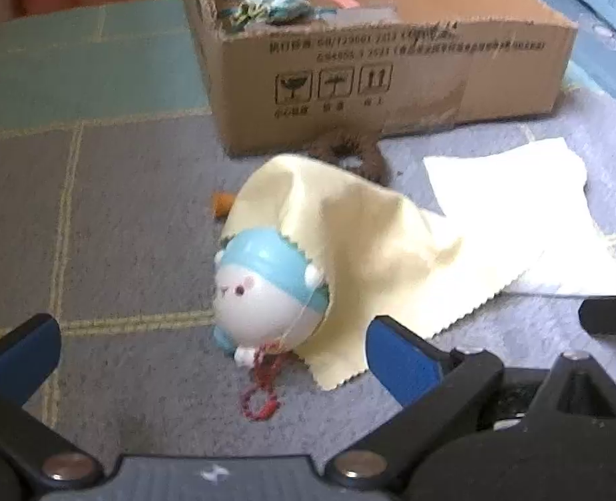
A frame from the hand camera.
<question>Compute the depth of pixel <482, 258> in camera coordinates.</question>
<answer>22.2 cm</answer>
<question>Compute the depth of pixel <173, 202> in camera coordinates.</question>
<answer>24.8 cm</answer>
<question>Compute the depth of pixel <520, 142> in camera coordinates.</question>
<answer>31.4 cm</answer>
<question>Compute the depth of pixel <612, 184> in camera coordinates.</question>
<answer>29.9 cm</answer>
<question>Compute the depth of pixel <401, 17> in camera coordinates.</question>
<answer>40.6 cm</answer>
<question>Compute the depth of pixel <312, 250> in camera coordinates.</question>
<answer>17.5 cm</answer>
